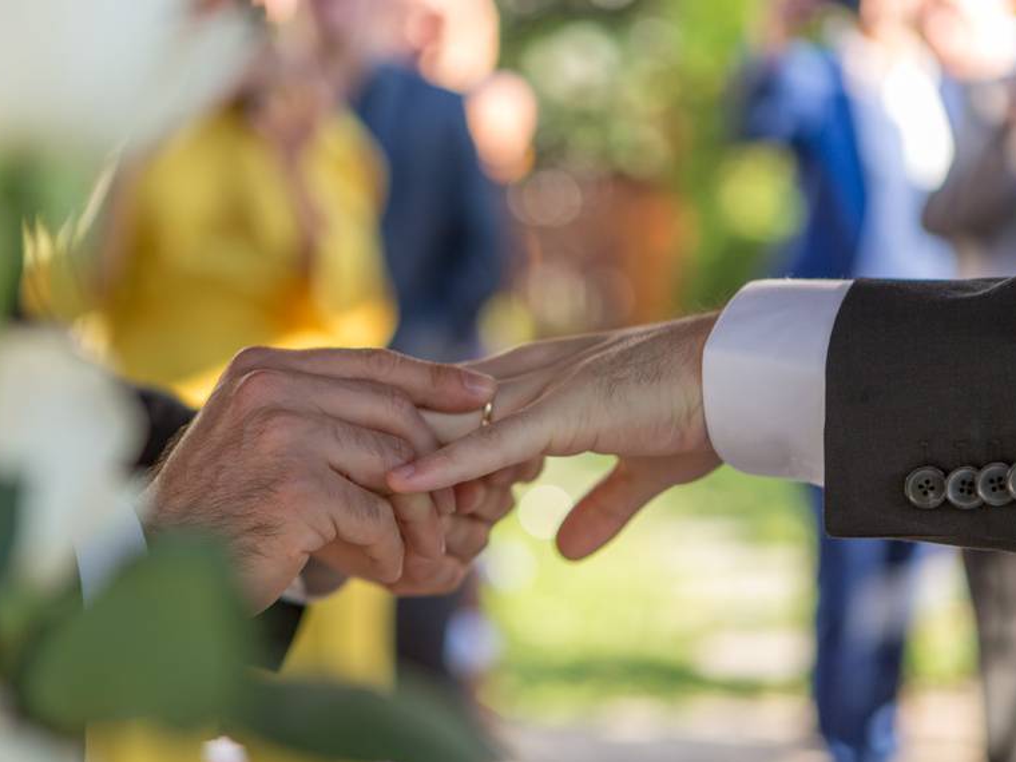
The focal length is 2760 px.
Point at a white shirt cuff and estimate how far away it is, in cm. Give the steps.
Location: (772, 378)
Edges: (761, 472), (785, 282)
Apparent span = √((785 - 761)² + (472 - 282)²) = 192 px
Physical span ≈ 8.5 cm
Depth = focal length × physical span / apparent span = 2760 × 8.5 / 192 = 122.2 cm
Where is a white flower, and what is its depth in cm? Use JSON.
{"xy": [20, 433], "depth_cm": 66.4}
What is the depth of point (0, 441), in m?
0.664
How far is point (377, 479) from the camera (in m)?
1.178
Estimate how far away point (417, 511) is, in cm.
122.3
